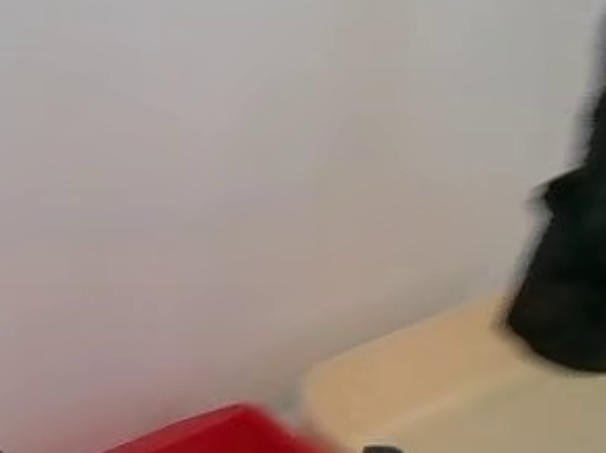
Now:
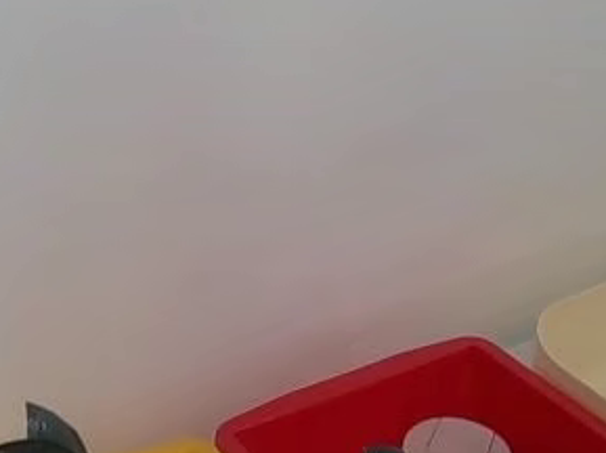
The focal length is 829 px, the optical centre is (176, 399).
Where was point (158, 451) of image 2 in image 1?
out of view
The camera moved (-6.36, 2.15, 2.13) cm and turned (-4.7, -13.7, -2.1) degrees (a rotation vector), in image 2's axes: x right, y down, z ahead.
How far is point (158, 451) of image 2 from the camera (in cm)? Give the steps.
Same point in image 1: out of view, so can't triangulate
Depth ~ 43.3 cm
